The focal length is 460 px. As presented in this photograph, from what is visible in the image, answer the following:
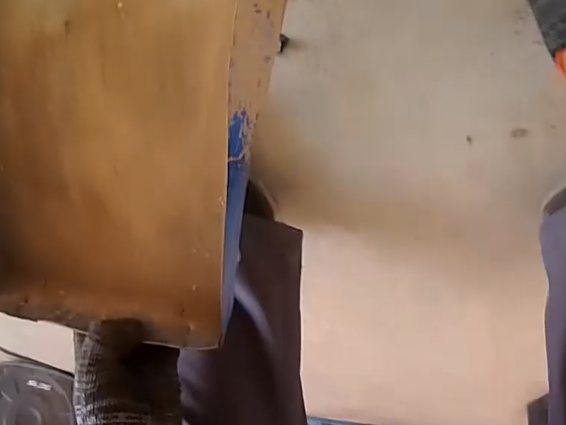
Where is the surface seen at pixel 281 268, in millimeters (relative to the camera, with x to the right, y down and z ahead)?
(-1, 66, 544)

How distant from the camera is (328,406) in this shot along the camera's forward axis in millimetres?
1304

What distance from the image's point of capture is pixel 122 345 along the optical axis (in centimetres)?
31.0

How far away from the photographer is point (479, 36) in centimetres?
41.7

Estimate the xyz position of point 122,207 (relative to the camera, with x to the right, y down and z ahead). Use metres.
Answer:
(-0.119, -0.009, 0.323)

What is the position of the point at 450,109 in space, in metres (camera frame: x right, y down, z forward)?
(0.182, -0.123, 0.495)

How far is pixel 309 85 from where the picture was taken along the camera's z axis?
508mm

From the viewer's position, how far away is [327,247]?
2.348 ft

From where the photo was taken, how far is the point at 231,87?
0.755 feet

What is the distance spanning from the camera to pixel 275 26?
22.6cm

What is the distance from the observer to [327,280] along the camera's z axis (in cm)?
77.8

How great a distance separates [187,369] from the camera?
0.443m
